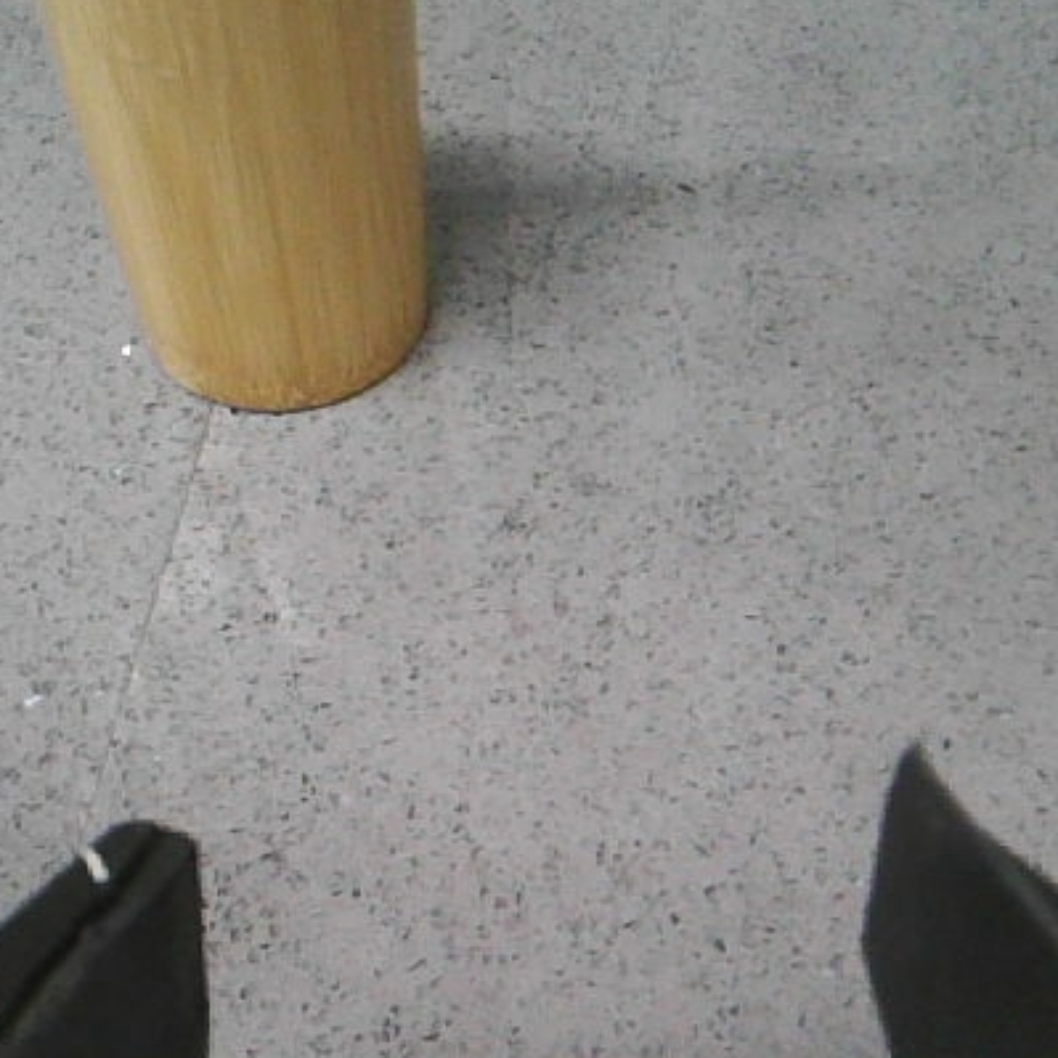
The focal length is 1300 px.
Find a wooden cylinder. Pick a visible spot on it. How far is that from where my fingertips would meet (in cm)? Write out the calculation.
Where the fingertips would meet: pixel (536, 905), depth ≈ 11.7 cm
Wooden cylinder: pixel (237, 72), depth ≈ 26.1 cm
Ahead = object depth − fingertip depth = 26.1 − 11.7 = 14.4 cm
Right of the fingertips ≈ -5.6 cm
Down from the fingertips ≈ -12.6 cm
Total distance = √(ahead² + right² + down²) = √(14.4² + (-5.6)² + (-12.6)²) = 19.9 cm
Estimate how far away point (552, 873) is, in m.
0.277
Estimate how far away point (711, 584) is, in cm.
31.6
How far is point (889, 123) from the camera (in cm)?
41.3
